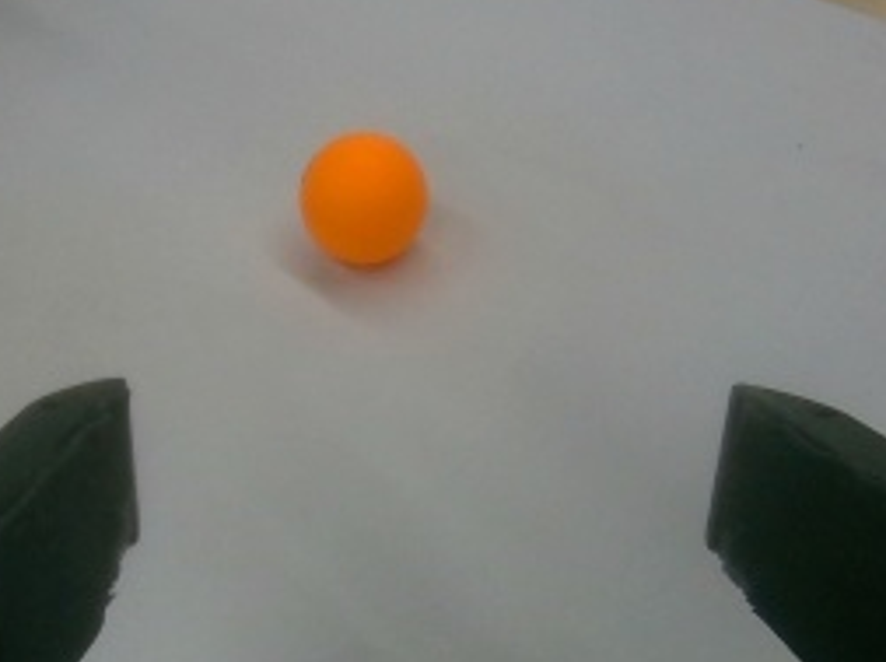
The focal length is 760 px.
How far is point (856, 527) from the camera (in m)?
0.076
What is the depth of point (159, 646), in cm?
17.9
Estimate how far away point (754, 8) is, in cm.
35.2
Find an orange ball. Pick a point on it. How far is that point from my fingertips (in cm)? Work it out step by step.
Where the fingertips would meet: at (412, 411), depth ≈ 11.2 cm
Orange ball: at (362, 180), depth ≈ 22.7 cm
Forward = object depth - fingertip depth = 22.7 - 11.2 = 11.5 cm
Right of the fingertips ≈ -0.6 cm
Down from the fingertips ≈ -6.2 cm
Straight-line distance = √(forward² + right² + down²) = √(11.5² + (-0.6)² + (-6.2)²) = 13.1 cm
